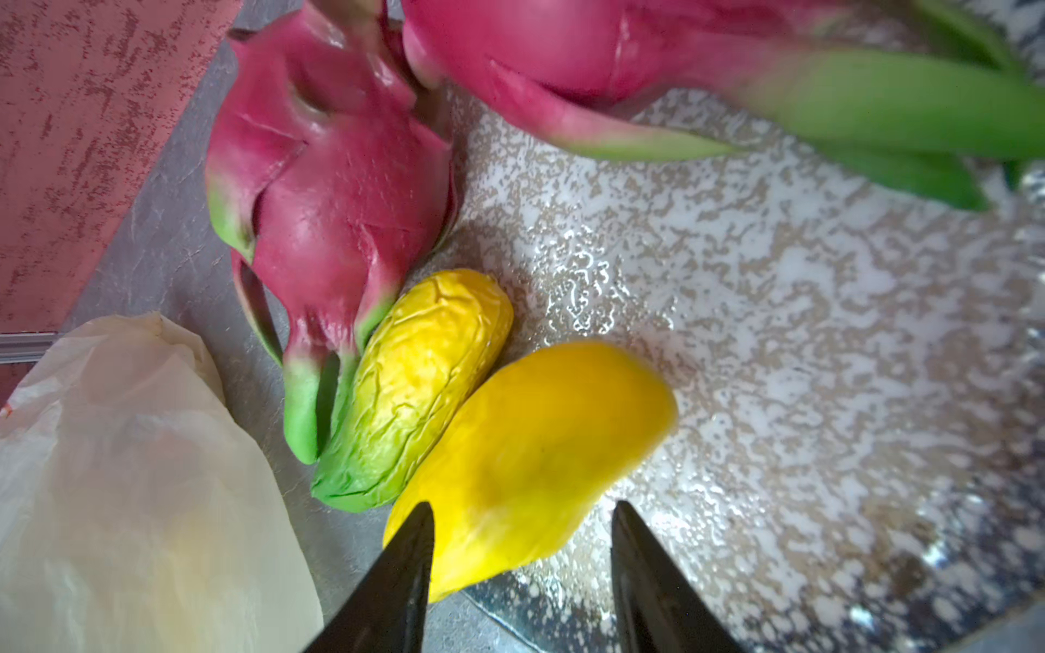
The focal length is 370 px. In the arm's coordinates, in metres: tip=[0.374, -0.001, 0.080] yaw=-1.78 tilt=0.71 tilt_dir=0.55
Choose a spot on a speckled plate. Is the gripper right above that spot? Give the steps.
Speckled plate: pixel (792, 338)
Going straight down, the gripper lands at: (540, 508)
Error right in the image: about 0.064 m
Error up in the image: about 0.045 m
Image right, in the arm's axes = (cos(yaw), sin(yaw)) = (cos(-1.78), sin(-1.78)) = (-0.208, -0.978)
Image up, in the arm's axes = (-sin(yaw), cos(yaw)) = (0.978, -0.208)
Move = error right * image right + error up * image up = 0.064 * (-0.208, -0.978) + 0.045 * (0.978, -0.208) = (0.031, -0.072) m
Goal = tip + move = (0.374, -0.001) + (0.031, -0.072) = (0.405, -0.073) m
Length of the move = sqrt(0.031^2 + (-0.072)^2) = 0.078 m
Lined up (within 0.02 m)? 0.078 >= 0.02, so no
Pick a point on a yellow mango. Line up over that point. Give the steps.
Yellow mango: pixel (536, 451)
Going straight down, the gripper lands at: (540, 508)
Error right in the image: about -0.002 m
Error up in the image: about 0.015 m
Image right, in the arm's axes = (cos(yaw), sin(yaw)) = (cos(-1.78), sin(-1.78)) = (-0.208, -0.978)
Image up, in the arm's axes = (-sin(yaw), cos(yaw)) = (0.978, -0.208)
Move = error right * image right + error up * image up = -0.002 * (-0.208, -0.978) + 0.015 * (0.978, -0.208) = (0.015, -0.001) m
Goal = tip + move = (0.374, -0.001) + (0.015, -0.001) = (0.389, -0.002) m
Length of the move = sqrt(0.015^2 + (-0.001)^2) = 0.015 m
Already lined up (within 0.02 m)? 0.015 < 0.02, so yes
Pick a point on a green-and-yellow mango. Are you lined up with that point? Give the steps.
Green-and-yellow mango: pixel (413, 390)
Going straight down, the gripper lands at: (540, 508)
Error right in the image: about -0.055 m
Error up in the image: about 0.026 m
Image right, in the arm's axes = (cos(yaw), sin(yaw)) = (cos(-1.78), sin(-1.78)) = (-0.208, -0.978)
Image up, in the arm's axes = (-sin(yaw), cos(yaw)) = (0.978, -0.208)
Move = error right * image right + error up * image up = -0.055 * (-0.208, -0.978) + 0.026 * (0.978, -0.208) = (0.037, 0.048) m
Goal = tip + move = (0.374, -0.001) + (0.037, 0.048) = (0.411, 0.047) m
Length of the move = sqrt(0.037^2 + 0.048^2) = 0.061 m
Lined up (within 0.02 m)? 0.061 >= 0.02, so no
